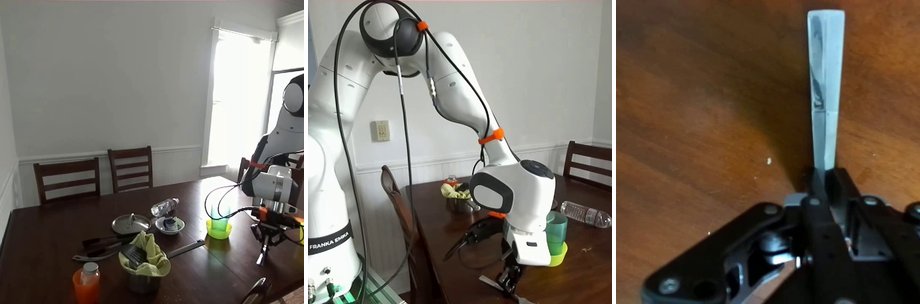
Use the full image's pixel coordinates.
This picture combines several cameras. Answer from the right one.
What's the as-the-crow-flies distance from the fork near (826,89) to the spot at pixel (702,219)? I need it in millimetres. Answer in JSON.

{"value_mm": 98}

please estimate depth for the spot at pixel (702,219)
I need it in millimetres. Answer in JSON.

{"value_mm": 175}

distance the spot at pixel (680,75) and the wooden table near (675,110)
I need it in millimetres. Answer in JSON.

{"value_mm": 18}

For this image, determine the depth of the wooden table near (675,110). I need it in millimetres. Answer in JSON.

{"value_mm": 165}

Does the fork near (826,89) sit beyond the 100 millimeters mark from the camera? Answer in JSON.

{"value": true}

